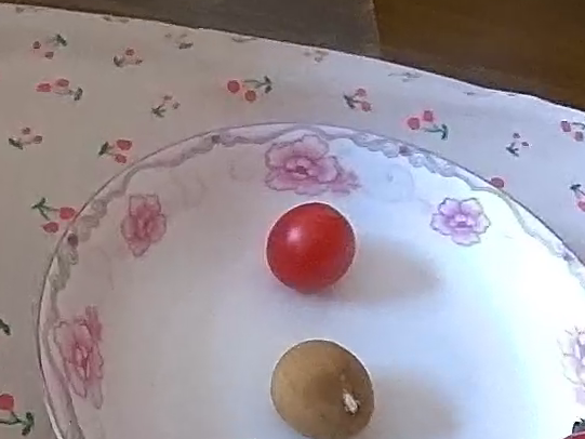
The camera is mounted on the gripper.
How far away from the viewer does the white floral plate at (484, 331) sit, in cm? 26.8 centimeters
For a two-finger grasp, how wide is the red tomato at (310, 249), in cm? 2.8 centimeters
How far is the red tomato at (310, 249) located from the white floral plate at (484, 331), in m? 0.068 meters
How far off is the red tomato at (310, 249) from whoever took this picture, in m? 0.251 meters
